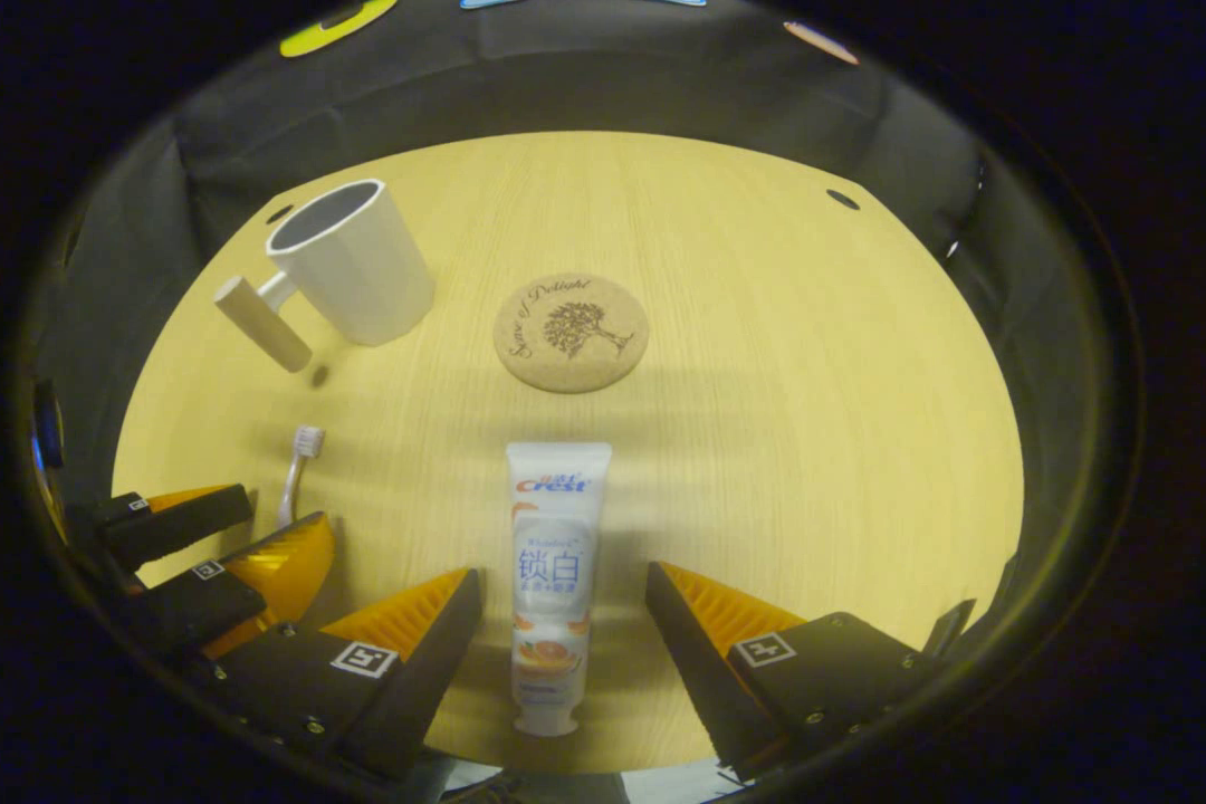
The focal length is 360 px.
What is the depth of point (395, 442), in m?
0.178
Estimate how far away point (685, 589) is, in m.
0.114
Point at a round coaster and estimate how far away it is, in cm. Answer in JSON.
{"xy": [570, 331], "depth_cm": 19.2}
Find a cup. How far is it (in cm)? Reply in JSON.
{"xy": [341, 247], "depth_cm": 12.8}
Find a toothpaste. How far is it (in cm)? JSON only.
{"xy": [554, 470], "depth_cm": 15.1}
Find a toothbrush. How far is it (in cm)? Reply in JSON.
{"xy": [306, 437], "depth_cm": 17.3}
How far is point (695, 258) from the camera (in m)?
0.227
